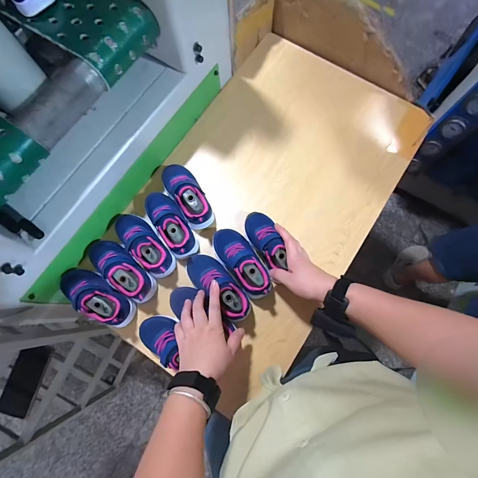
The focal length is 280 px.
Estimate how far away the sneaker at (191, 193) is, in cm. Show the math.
Edges: (166, 166), (209, 226)
Physical size across the view ≈ 15.5 cm
Size in pixels = √((209 − 166)² + (226 − 166)²) = 74 px
Depth = focal length × physical size ÷ size in pixels = 280 × 15.5 ÷ 74 = 58.6 cm
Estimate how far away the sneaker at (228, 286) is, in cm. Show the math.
Edges: (189, 258), (247, 315)
Physical size across the view ≈ 16.0 cm
Size in pixels = √((247 − 189)² + (315 − 258)²) = 81 px
Depth = focal length × physical size ÷ size in pixels = 280 × 16.0 ÷ 81 = 55.3 cm
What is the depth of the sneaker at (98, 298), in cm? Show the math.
Edges: (63, 273), (128, 324)
Physical size across the view ≈ 15.8 cm
Size in pixels = √((128 − 63)² + (324 − 273)²) = 83 px
Depth = focal length × physical size ÷ size in pixels = 280 × 15.8 ÷ 83 = 53.3 cm
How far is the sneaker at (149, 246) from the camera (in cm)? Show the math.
Edges: (120, 215), (168, 276)
Physical size across the view ≈ 15.6 cm
Size in pixels = √((168 − 120)² + (276 − 215)²) = 78 px
Depth = focal length × physical size ÷ size in pixels = 280 × 15.6 ÷ 78 = 56.0 cm
